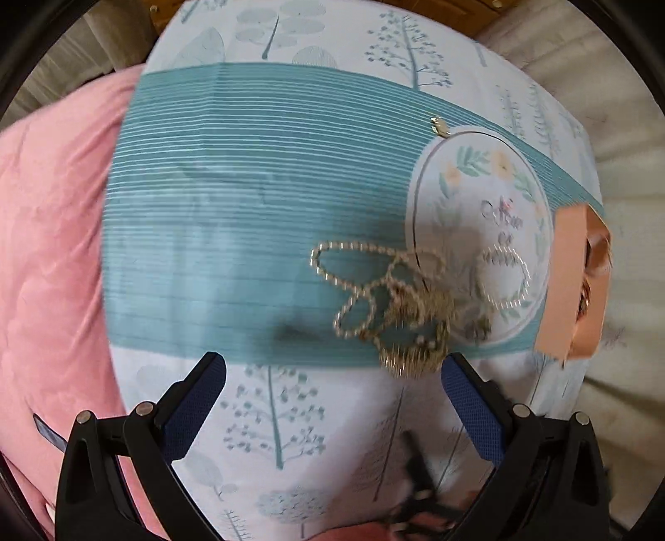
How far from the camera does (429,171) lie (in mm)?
173

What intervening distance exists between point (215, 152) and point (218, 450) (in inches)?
9.17

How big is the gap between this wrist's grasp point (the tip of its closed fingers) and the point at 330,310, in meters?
0.043

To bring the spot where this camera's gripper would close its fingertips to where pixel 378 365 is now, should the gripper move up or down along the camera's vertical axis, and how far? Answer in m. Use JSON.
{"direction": "down", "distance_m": 0.027}

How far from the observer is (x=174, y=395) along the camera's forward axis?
0.234 feet

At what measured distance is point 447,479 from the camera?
22.4cm

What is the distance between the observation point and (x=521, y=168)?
0.191 metres

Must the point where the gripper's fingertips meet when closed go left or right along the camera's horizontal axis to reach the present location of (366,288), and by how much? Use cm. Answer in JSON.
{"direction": "right", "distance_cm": 2.4}

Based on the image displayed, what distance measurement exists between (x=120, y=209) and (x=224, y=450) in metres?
0.208

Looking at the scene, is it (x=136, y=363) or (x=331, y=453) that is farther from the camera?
(x=331, y=453)

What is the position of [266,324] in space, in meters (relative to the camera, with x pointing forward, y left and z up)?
(0.164, 0.043, -0.028)

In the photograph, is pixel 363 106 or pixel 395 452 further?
pixel 395 452

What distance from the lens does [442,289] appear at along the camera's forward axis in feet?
0.607

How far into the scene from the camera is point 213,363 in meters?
0.098

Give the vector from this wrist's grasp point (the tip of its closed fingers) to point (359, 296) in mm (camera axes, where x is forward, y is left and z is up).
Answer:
(43, -19, 25)

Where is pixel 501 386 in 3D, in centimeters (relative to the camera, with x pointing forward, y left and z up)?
(21.5, -18.4, -11.2)

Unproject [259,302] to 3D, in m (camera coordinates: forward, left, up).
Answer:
(0.162, 0.046, -0.013)

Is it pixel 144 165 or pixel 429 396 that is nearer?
pixel 144 165

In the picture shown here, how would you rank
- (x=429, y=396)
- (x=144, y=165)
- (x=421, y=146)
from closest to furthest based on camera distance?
(x=144, y=165) < (x=421, y=146) < (x=429, y=396)

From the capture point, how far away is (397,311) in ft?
0.562

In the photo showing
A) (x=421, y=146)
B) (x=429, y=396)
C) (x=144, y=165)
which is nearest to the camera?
(x=144, y=165)

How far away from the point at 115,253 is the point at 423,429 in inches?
11.75

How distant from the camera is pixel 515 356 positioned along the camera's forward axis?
0.214 meters

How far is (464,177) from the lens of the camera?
7.05 inches

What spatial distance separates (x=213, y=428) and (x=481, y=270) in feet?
0.844

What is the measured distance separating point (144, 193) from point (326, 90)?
0.500ft

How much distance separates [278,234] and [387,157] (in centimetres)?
9.5
